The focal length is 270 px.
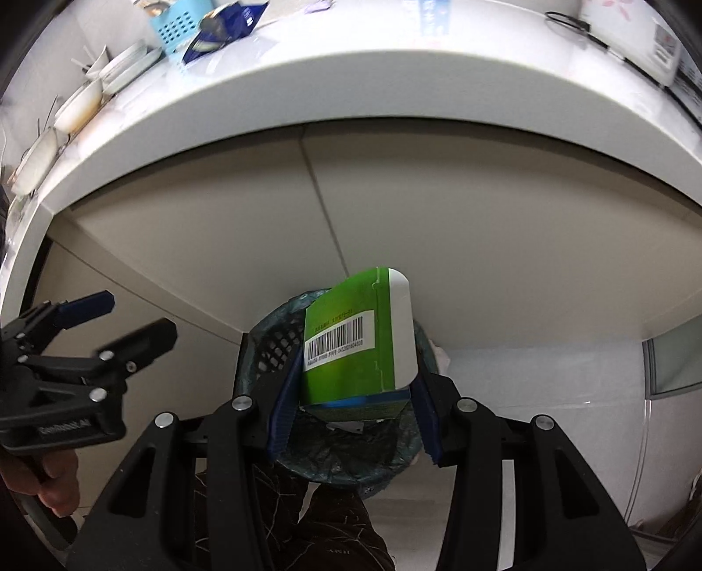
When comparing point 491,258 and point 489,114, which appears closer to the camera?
point 489,114

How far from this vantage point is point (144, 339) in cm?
9.8

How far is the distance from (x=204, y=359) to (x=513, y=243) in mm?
753

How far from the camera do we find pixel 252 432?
0.064 m

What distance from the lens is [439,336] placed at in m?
0.592

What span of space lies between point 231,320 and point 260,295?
1.001ft

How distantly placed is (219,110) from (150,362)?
0.446ft

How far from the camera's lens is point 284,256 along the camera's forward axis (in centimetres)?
31.4

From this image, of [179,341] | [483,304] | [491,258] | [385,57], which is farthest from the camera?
[179,341]

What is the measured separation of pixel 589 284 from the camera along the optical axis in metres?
0.278

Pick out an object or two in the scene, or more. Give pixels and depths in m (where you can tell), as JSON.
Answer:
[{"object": "green carton", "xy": [355, 346], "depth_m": 0.088}, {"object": "blue wrapper", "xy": [228, 26]}, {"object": "blue basket", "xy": [175, 22]}, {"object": "milk carton", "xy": [432, 16]}]

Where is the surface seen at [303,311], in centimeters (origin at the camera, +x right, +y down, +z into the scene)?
(-7.9, 3.7, 38.9)

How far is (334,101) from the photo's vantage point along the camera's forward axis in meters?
0.110

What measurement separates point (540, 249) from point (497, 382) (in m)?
0.691

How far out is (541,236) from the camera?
21.2 centimetres

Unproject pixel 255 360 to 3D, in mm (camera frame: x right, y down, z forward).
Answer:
(-149, 108, 365)

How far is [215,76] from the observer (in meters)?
0.100

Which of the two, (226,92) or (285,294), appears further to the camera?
(285,294)
